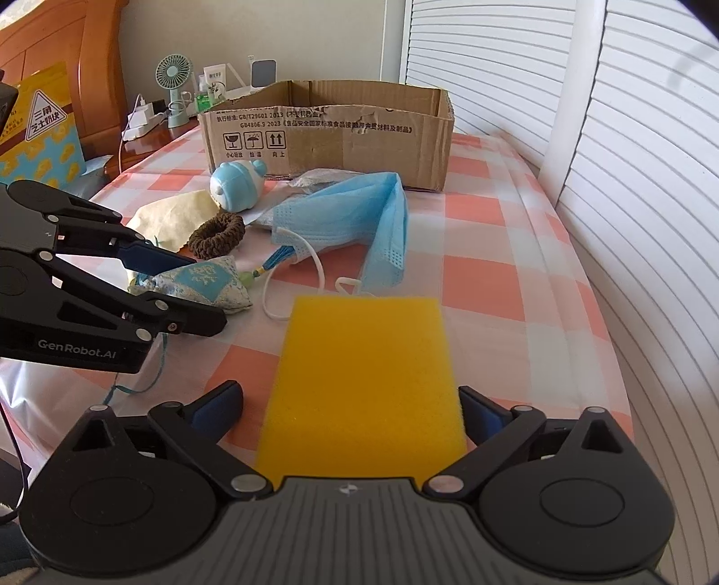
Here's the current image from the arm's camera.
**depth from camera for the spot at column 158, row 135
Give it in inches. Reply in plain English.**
Measured from the camera, the spot at column 158, row 135 is 25.9 inches away.

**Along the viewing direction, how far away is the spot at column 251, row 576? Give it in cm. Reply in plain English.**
The spot at column 251, row 576 has a depth from the camera of 3.7 centimetres.

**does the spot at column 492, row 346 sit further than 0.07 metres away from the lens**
Yep.

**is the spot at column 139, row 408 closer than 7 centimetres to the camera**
Nope.

